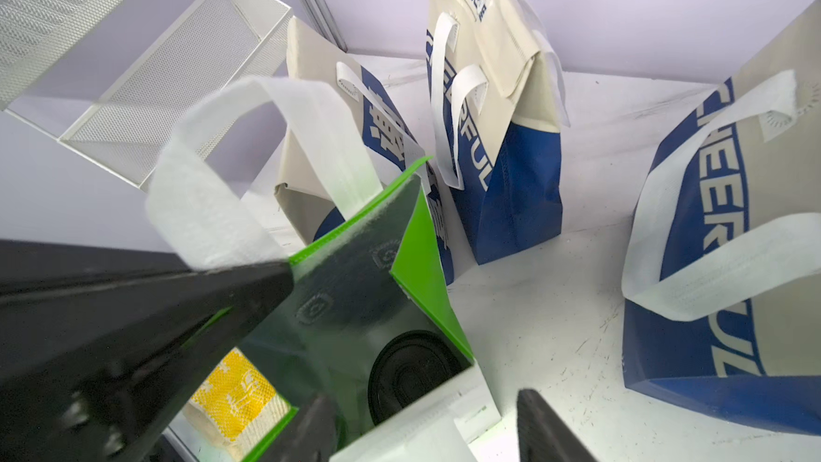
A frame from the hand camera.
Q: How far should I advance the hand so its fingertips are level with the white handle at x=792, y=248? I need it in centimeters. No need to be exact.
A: Still 6 cm.
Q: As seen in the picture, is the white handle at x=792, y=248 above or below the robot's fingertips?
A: The white handle at x=792, y=248 appears above the robot's fingertips in the picture.
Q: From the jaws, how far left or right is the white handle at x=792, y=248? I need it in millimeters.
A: For the white handle at x=792, y=248: 164 mm to the right.
